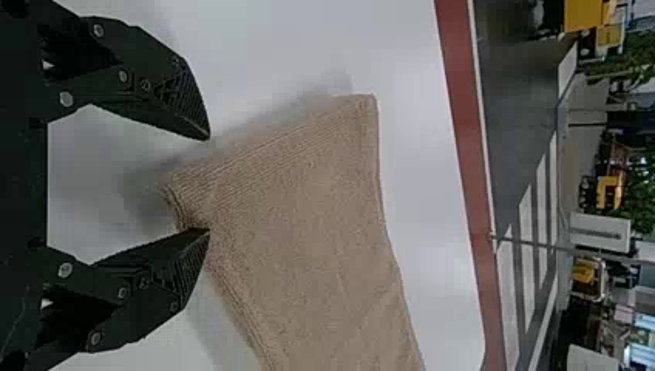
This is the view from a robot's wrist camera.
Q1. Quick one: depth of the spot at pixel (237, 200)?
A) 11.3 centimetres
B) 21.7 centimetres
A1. B)

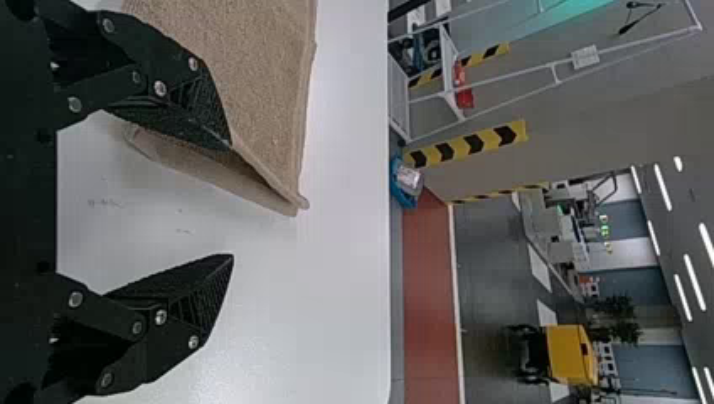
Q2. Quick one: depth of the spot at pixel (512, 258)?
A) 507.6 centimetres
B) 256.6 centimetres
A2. A)

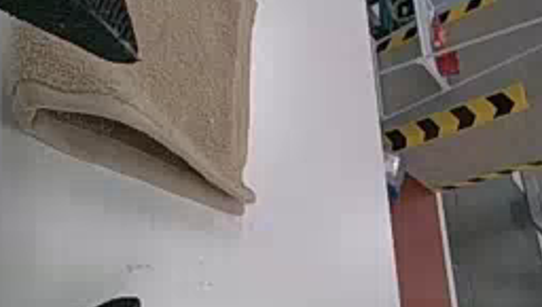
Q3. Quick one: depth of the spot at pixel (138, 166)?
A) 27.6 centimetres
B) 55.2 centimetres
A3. A)

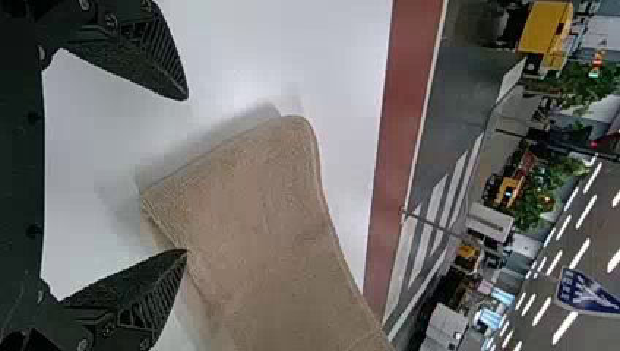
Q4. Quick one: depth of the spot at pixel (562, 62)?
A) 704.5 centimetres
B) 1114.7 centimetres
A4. A)

